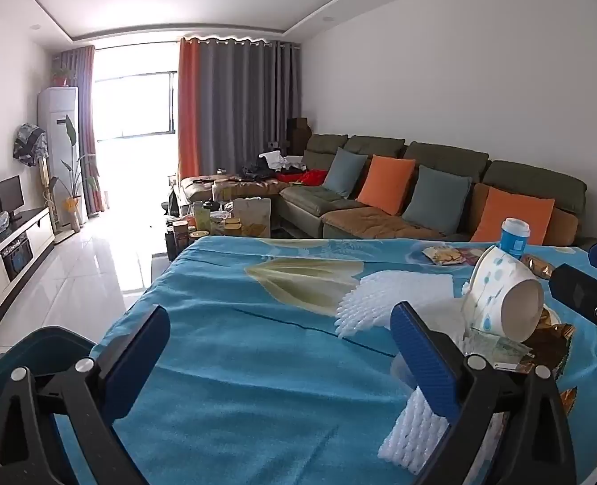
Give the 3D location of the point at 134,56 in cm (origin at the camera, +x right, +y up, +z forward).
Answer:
(-212.0, 242.3, 250.8)

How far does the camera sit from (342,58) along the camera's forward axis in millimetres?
2595

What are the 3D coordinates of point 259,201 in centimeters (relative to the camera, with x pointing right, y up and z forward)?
(-16.5, 17.6, 116.6)

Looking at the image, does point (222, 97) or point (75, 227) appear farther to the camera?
point (222, 97)

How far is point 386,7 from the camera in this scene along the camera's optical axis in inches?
70.25

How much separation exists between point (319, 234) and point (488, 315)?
5.714ft

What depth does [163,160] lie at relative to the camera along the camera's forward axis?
10.913 feet

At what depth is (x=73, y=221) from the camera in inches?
90.12

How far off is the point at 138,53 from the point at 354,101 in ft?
9.378

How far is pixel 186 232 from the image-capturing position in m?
1.062

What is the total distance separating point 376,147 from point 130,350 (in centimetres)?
235.4

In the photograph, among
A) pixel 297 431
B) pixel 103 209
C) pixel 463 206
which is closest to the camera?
pixel 297 431

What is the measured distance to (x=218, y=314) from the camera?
0.268 metres

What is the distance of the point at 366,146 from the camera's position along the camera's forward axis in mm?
2252

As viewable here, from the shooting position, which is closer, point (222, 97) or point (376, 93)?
point (376, 93)

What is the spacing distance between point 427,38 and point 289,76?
228.5 cm

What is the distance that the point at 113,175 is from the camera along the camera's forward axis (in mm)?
3045

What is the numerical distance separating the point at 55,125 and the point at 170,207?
2.202 metres

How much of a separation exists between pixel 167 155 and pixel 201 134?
0.590 m

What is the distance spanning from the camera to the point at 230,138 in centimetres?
338.8

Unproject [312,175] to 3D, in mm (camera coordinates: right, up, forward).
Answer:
(132, 631, 2550)

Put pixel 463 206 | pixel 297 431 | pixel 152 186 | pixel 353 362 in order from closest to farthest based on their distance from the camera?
pixel 297 431, pixel 353 362, pixel 463 206, pixel 152 186

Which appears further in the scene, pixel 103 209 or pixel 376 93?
pixel 103 209
